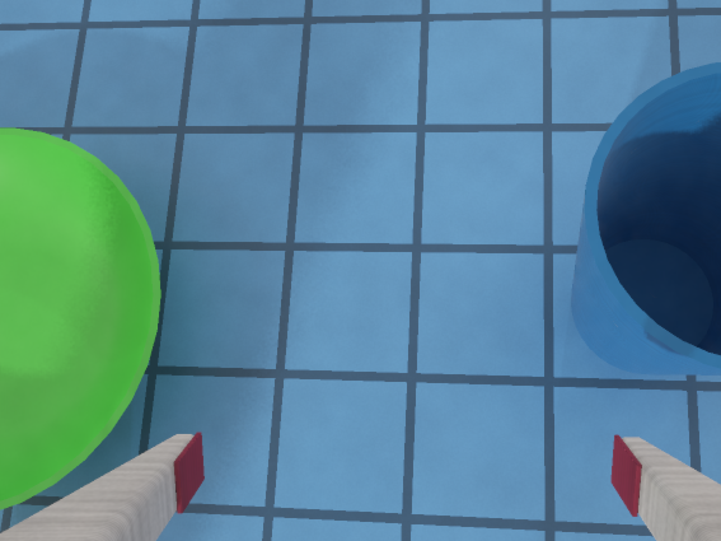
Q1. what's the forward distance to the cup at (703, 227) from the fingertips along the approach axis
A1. 109 millimeters

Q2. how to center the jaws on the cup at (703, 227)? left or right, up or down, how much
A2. 106 millimeters to the right, 39 millimeters up

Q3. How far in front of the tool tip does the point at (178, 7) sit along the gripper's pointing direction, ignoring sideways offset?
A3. 200 millimeters

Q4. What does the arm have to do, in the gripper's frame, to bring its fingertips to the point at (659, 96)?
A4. 64 millimeters to the right, 78 millimeters up, 44 millimeters forward

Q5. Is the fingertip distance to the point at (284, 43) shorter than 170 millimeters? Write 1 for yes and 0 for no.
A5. 0

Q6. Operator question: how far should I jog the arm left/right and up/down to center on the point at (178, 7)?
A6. 107 millimeters to the left, 132 millimeters up

